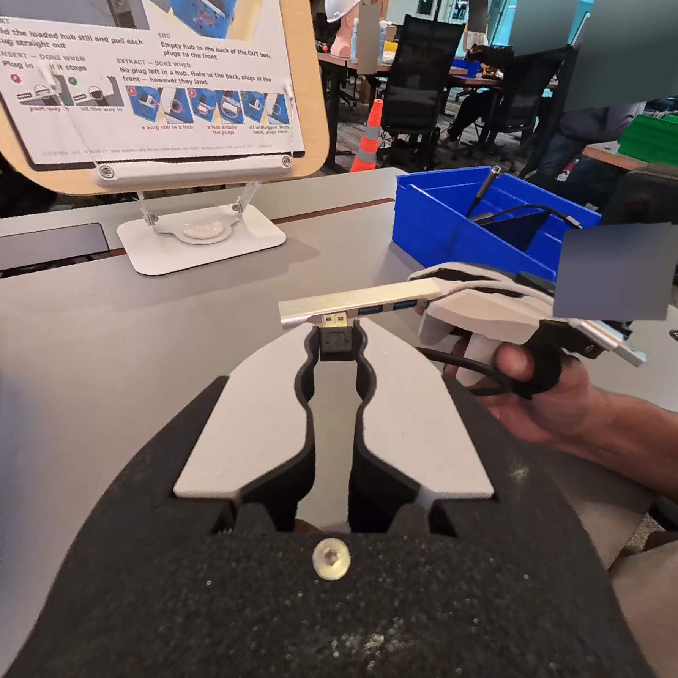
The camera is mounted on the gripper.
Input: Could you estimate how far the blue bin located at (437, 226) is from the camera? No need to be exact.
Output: About 43 cm.
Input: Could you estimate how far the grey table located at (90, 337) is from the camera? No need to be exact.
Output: About 33 cm.
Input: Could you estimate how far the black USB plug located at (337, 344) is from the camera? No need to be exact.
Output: About 13 cm.
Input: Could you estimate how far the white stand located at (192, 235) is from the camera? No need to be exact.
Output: About 47 cm.
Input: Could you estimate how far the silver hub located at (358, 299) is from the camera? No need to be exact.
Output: About 15 cm.
